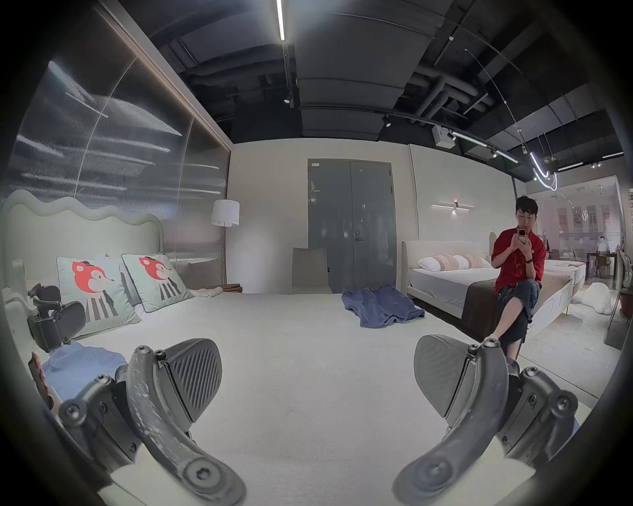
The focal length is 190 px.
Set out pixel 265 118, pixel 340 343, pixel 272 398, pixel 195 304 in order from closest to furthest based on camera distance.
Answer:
pixel 272 398
pixel 340 343
pixel 195 304
pixel 265 118

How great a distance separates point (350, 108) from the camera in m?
2.07

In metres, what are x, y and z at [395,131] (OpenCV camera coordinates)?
(1.493, -2.291, 2.847)

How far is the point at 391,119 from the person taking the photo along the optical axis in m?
2.84

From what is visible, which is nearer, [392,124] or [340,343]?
[340,343]

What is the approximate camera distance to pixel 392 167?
2878 millimetres

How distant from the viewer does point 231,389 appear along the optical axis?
1.084 ft

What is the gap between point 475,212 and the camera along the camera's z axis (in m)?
2.87

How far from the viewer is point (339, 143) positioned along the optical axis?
2852 millimetres

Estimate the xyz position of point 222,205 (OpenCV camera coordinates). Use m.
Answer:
(-1.139, -0.579, 2.046)

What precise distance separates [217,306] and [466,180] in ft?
14.82

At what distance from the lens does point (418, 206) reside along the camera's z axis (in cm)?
285.9

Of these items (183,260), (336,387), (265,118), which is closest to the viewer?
(336,387)

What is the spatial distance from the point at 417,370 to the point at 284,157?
10.722 feet

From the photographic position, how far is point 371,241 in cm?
290.2

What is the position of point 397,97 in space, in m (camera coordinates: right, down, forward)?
(1.043, -2.003, 1.705)

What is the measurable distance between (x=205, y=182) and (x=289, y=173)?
1.32 metres

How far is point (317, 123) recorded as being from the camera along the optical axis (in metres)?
2.49

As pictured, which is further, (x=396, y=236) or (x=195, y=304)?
(x=396, y=236)

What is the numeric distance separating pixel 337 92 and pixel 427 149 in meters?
2.18

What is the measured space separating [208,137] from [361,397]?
310.7 centimetres

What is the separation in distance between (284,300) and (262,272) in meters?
1.79
